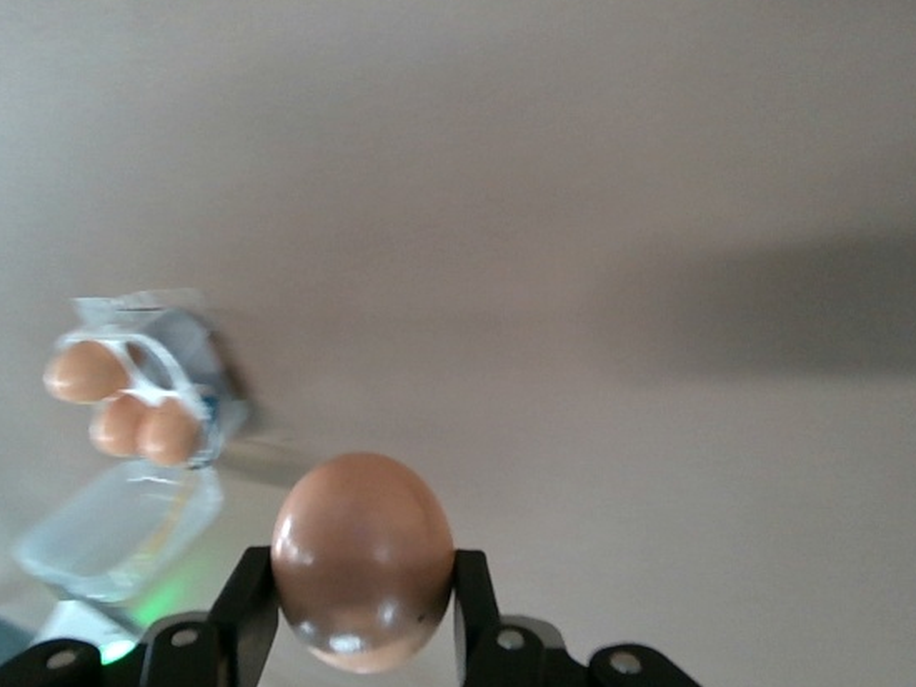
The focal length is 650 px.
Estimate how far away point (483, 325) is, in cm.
29.7
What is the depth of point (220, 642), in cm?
12.0
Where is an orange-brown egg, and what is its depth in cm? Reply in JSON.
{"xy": [363, 548], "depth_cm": 14.4}
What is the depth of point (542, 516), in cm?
35.5
